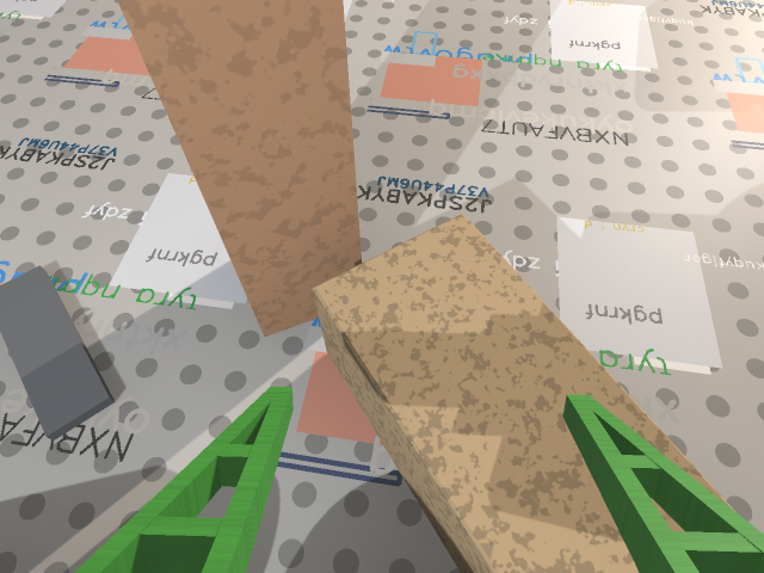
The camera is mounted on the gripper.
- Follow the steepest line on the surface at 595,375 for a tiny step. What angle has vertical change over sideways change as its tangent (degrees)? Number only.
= 0
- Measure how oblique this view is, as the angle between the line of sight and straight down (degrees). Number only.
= 33
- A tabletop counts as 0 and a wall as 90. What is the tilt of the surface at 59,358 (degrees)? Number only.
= 0
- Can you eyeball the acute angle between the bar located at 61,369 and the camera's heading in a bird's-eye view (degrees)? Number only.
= 38
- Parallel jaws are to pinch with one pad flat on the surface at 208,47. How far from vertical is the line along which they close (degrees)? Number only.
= 90
